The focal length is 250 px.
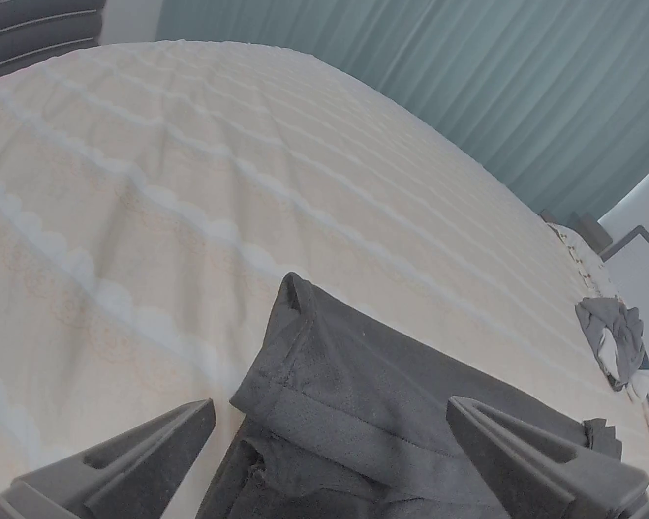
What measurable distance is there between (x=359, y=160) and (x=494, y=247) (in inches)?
10.70

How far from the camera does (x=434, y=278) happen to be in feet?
0.79

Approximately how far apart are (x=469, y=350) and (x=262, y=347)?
17.9cm

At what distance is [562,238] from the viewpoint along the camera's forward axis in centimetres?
103.6

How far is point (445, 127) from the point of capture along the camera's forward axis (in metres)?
1.29

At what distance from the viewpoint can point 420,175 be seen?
43.0 centimetres

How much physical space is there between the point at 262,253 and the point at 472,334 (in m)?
0.20

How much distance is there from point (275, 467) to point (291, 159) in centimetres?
26.2

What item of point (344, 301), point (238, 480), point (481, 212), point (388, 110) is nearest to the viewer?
point (238, 480)

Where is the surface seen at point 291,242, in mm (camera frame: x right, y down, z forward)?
(-24, -12, 188)

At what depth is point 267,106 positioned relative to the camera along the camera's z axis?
13.28 inches

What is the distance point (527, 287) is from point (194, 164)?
498 mm

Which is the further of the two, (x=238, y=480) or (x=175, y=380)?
(x=175, y=380)

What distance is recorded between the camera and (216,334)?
12.2 centimetres

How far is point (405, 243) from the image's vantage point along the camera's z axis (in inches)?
10.10

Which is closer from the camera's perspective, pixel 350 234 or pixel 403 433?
pixel 403 433

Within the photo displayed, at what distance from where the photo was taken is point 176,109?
0.777 ft

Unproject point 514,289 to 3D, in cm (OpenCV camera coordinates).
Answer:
(28.8, 4.0, 32.9)

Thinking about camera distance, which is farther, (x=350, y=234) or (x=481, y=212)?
(x=481, y=212)

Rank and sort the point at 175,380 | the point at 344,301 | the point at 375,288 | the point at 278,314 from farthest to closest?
1. the point at 375,288
2. the point at 344,301
3. the point at 278,314
4. the point at 175,380

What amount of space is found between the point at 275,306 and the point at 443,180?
47.8 centimetres

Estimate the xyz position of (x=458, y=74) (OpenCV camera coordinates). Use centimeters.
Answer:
(69.8, -99.3, 109.2)

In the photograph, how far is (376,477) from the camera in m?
0.10
